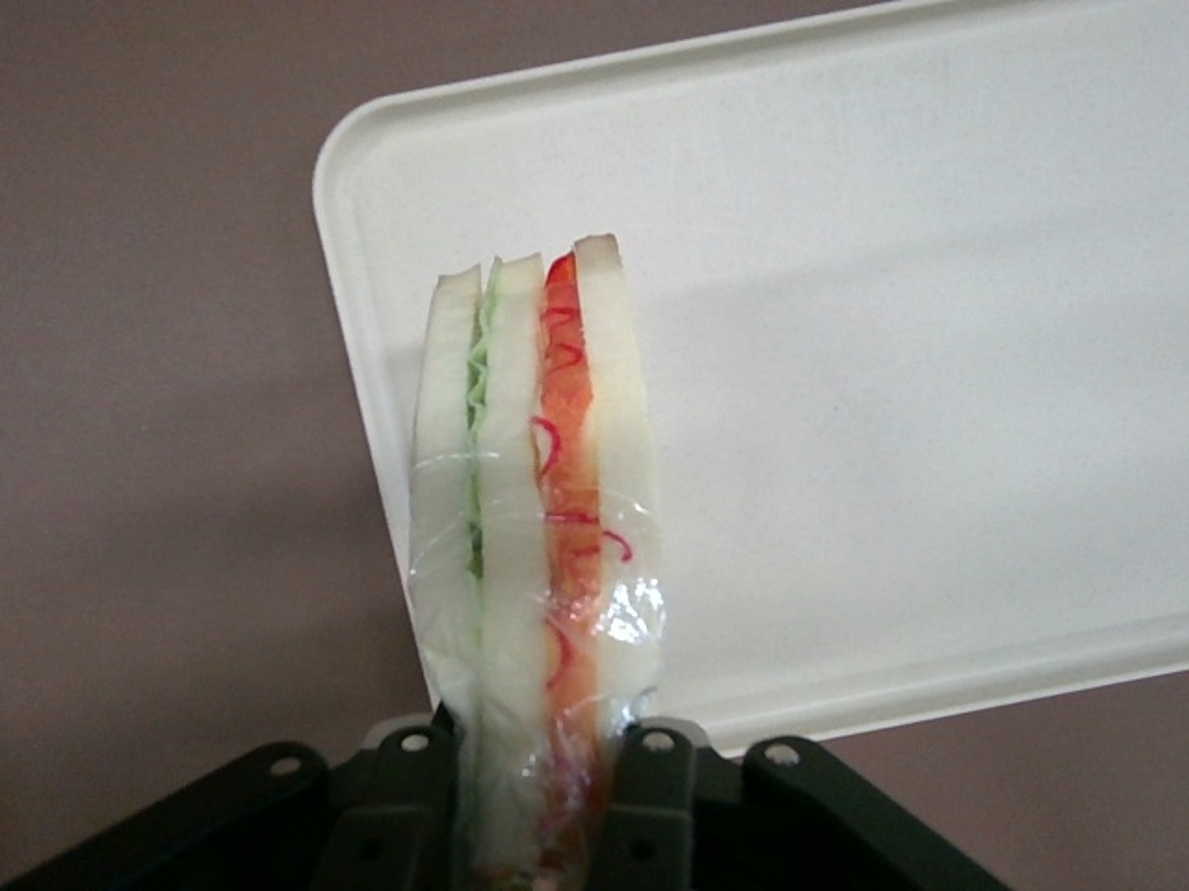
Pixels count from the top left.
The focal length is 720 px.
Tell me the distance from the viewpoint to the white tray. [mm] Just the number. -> 274
